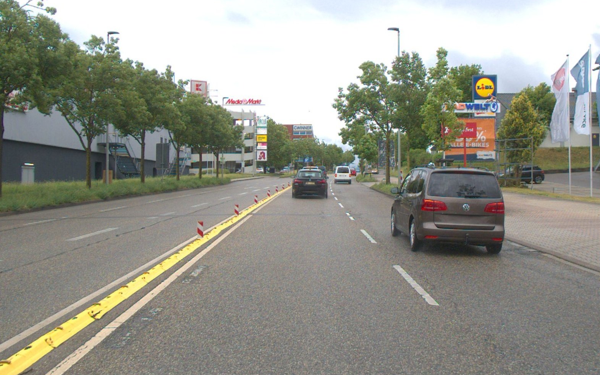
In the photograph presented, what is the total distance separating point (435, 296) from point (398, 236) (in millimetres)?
6725

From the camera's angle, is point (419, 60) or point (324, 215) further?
point (419, 60)

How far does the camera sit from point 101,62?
37.7 metres

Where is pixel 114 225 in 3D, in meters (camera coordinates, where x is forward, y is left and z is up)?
(17.52, 5.21, -1.01)

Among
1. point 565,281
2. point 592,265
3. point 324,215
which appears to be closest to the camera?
point 565,281

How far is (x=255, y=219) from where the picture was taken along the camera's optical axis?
17920 mm

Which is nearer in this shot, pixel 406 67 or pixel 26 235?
pixel 26 235

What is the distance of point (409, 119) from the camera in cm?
3436

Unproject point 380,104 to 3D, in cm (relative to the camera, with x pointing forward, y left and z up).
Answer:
(4246, -559, 548)

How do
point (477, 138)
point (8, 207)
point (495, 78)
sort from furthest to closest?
point (495, 78) > point (477, 138) > point (8, 207)

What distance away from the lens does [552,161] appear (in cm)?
6666

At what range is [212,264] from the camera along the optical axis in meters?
9.89

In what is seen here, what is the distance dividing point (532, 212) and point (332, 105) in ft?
92.8

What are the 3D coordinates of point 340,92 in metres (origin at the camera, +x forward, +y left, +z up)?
(44.94, -2.95, 6.63)

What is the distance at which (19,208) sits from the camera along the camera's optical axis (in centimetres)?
2485

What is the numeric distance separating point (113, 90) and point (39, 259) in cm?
2528

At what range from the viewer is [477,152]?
58.2 meters

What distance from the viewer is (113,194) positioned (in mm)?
35193

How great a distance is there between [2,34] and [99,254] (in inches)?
764

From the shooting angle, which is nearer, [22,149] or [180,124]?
[180,124]

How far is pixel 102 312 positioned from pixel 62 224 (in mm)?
12679

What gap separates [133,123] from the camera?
43.4m

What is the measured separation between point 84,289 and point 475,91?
6907cm
